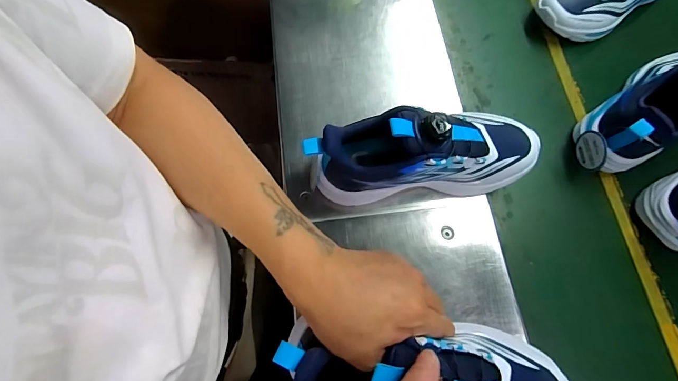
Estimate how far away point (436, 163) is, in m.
0.342
